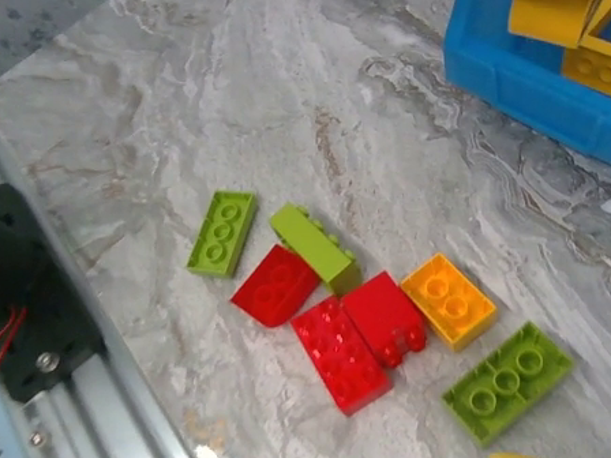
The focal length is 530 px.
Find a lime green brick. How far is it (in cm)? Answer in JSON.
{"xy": [498, 390], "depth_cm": 27.1}
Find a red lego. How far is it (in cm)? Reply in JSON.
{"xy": [353, 376], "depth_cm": 29.5}
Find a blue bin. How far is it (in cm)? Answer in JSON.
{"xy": [514, 70], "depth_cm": 31.2}
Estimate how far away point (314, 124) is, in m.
0.408
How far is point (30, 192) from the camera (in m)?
0.450
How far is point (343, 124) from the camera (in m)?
0.401
